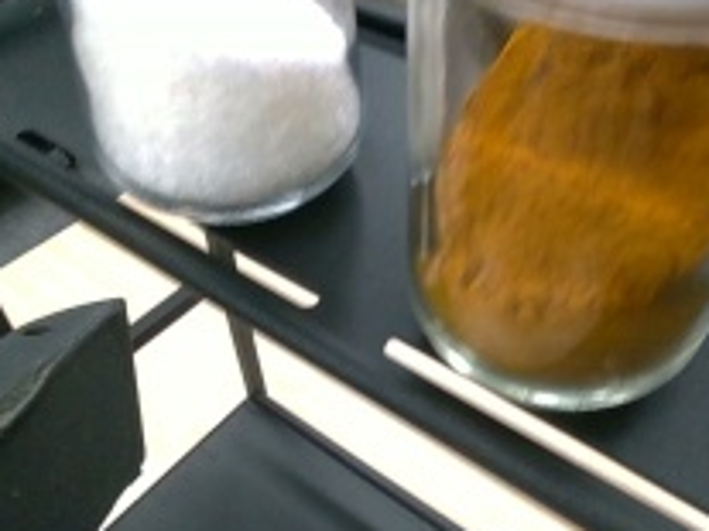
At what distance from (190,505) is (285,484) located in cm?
5.6

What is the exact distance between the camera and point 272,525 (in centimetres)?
42.9

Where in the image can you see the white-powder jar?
(214, 56)

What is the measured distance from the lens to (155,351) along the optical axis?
1.762ft

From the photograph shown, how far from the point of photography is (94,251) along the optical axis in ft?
2.029

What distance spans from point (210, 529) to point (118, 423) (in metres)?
0.367

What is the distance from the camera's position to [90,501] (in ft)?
0.279

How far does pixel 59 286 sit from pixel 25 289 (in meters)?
0.025

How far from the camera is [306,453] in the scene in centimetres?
46.3

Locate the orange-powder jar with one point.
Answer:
(607, 159)

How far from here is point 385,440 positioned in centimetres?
47.2

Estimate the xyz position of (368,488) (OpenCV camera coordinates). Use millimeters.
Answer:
(9, 133, 444)

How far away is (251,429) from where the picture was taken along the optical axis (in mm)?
478

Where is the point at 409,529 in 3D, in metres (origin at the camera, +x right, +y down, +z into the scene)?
(0.032, 0.152, 0.423)

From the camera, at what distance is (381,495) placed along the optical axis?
0.440 m
